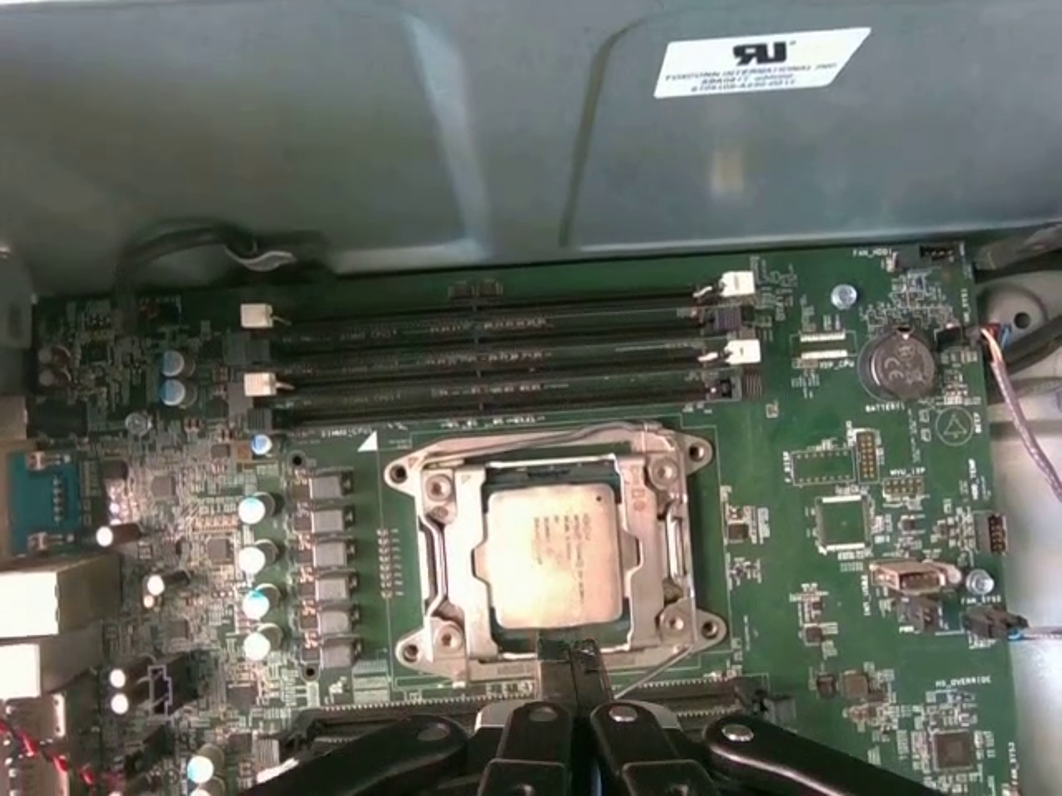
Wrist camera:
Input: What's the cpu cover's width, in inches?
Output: 2
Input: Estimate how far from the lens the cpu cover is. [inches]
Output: 8
